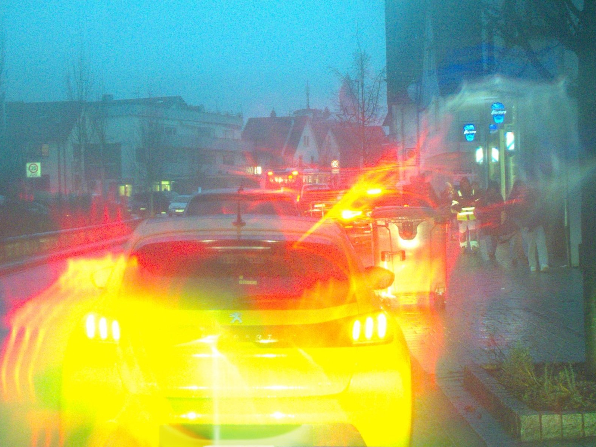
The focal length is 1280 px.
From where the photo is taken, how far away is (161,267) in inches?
244

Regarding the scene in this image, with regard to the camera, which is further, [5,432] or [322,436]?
[5,432]

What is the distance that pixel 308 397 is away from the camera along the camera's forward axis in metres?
5.70

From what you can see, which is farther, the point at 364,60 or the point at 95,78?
the point at 95,78

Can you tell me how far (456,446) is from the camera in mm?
8079

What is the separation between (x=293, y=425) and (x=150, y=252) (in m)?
1.17

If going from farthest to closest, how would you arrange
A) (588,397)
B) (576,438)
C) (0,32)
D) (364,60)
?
1. (364,60)
2. (0,32)
3. (588,397)
4. (576,438)

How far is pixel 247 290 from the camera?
587 centimetres

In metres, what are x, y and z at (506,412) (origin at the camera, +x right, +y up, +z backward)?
(1.41, -1.27, -8.67)

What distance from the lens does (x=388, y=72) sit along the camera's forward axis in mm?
35696

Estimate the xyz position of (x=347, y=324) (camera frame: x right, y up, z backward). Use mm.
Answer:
(226, -456, -5800)

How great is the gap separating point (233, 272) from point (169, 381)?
2.19ft

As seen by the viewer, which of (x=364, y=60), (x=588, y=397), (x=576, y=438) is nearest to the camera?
(x=576, y=438)

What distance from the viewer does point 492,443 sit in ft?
26.3

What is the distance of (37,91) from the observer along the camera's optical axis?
71.1 m

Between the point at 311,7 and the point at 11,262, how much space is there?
2212cm

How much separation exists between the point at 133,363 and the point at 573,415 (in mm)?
3446

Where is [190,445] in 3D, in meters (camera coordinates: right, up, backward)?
(-0.47, -0.96, -5.59)

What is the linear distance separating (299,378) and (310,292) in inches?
16.6

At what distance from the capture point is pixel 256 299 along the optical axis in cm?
575

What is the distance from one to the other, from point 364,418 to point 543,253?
17588 mm

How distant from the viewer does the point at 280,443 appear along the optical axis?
221 inches
